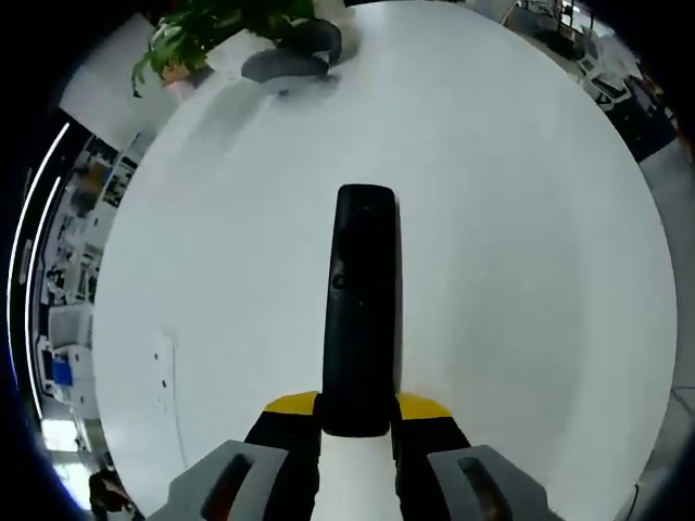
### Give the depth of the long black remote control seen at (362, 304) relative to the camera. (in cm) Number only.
12.1

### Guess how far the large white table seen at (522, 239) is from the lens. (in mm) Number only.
125

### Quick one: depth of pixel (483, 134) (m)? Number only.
0.149

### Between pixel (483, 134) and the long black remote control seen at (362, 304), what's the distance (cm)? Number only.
17.8

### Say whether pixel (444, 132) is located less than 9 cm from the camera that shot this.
no

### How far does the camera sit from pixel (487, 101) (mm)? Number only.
156

